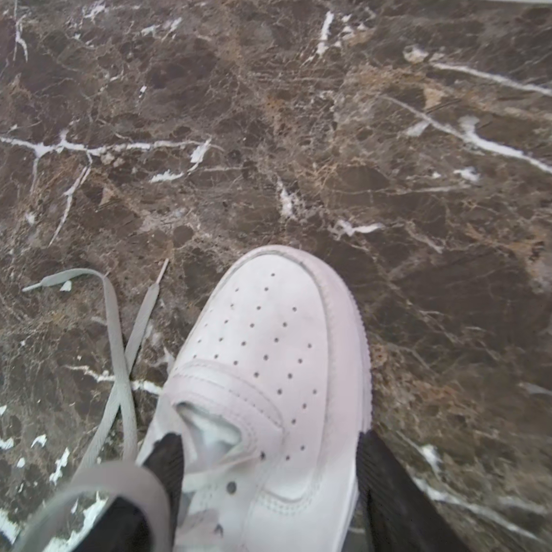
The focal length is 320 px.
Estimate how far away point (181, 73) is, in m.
0.282
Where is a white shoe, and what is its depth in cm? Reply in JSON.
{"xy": [265, 405], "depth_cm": 12.4}
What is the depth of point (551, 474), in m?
0.142
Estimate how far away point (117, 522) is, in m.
0.062
